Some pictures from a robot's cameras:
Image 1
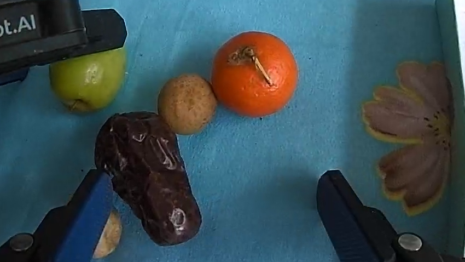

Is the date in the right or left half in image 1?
left
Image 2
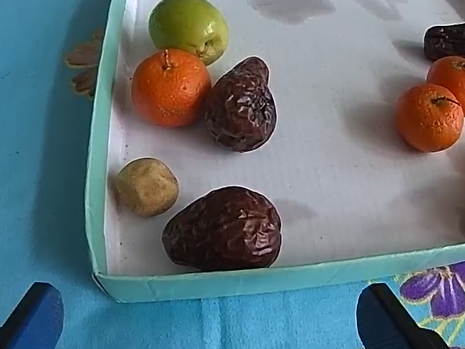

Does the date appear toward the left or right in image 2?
right
